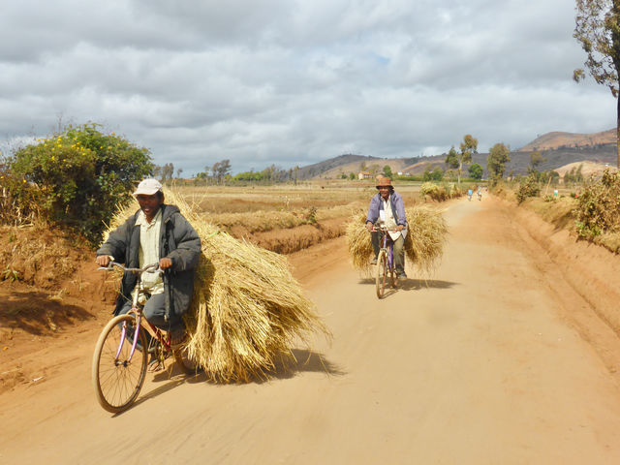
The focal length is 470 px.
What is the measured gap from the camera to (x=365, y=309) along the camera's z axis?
7.60m

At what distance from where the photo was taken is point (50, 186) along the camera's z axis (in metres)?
8.26

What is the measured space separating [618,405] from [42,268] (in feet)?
25.7

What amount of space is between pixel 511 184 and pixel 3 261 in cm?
5790

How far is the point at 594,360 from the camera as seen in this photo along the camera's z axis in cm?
538

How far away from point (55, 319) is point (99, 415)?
3.12 metres

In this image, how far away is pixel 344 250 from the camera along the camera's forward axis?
15070 millimetres

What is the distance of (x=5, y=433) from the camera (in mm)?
3738

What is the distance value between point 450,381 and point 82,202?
730 cm

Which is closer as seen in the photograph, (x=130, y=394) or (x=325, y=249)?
(x=130, y=394)

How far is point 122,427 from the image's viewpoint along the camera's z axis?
12.5 feet

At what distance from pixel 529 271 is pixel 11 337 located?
10.3 metres

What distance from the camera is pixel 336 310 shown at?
24.9ft

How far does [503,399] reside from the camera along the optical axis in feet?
14.0

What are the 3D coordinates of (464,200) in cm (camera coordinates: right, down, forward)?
(1777, -373, 5384)

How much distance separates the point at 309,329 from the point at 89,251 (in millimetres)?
5439

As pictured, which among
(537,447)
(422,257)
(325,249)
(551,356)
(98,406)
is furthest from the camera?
(325,249)

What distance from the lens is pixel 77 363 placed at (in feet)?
17.2

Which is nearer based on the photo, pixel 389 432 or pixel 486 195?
pixel 389 432

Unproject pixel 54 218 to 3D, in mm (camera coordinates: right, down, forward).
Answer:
(-4605, -253, 8445)

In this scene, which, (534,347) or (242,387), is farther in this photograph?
(534,347)

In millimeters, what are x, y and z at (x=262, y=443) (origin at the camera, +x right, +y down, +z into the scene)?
(-365, 1603, 3562)

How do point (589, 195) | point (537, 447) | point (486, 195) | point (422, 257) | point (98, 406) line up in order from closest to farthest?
point (537, 447)
point (98, 406)
point (422, 257)
point (589, 195)
point (486, 195)
